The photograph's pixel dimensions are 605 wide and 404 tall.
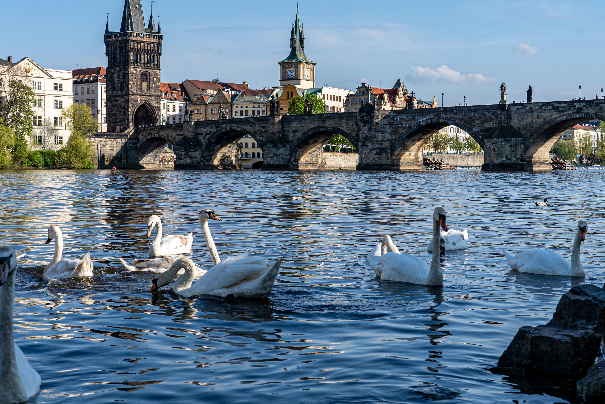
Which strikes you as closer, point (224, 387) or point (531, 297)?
point (224, 387)

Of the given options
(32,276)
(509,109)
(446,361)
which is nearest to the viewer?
(446,361)

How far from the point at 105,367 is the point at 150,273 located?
173 inches

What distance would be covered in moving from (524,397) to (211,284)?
4049 millimetres

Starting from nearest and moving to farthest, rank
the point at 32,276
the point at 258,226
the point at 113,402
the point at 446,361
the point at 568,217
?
1. the point at 113,402
2. the point at 446,361
3. the point at 32,276
4. the point at 258,226
5. the point at 568,217

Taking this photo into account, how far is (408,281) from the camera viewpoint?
9.45m

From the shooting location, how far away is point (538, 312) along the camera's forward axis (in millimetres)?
7869

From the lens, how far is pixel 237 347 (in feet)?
20.9

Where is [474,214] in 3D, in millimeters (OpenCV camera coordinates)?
(4754, 351, 21237)

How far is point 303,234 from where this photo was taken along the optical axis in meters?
15.5

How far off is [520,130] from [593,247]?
57.0 m

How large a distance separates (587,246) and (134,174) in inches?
2352

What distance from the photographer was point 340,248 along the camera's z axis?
13.2m

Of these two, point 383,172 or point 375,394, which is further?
point 383,172

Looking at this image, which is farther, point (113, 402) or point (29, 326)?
point (29, 326)

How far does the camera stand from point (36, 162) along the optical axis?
73403mm

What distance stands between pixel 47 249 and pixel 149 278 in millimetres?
3620

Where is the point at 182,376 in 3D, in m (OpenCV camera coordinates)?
(-0.87, 1.28, 5.45)

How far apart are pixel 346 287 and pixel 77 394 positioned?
15.4 ft

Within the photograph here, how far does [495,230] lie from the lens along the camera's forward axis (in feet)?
55.1

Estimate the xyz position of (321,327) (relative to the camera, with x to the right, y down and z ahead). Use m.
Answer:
(0.17, 1.19, 7.17)

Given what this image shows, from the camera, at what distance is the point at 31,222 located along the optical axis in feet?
56.5

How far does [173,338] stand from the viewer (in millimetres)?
6592
